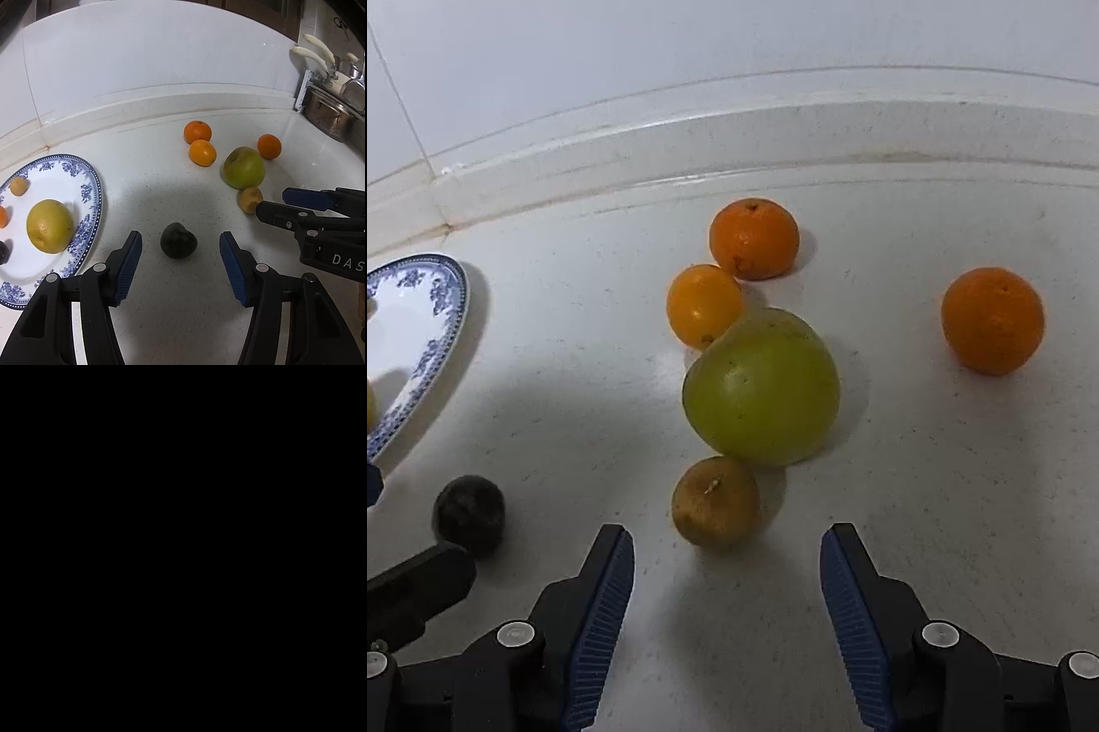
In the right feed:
For a two-finger grasp, how wide is the small brown fruit at column 716, row 501? -> The small brown fruit at column 716, row 501 measures 2.6 centimeters across.
camera to the big green fruit at column 761, row 386 distance pls -> Seen from the camera, the big green fruit at column 761, row 386 lies at a depth of 14.3 centimeters.
Give the depth of the small brown fruit at column 716, row 501 relative to the camera. -> Looking through the camera, the small brown fruit at column 716, row 501 is about 14.2 centimeters away.
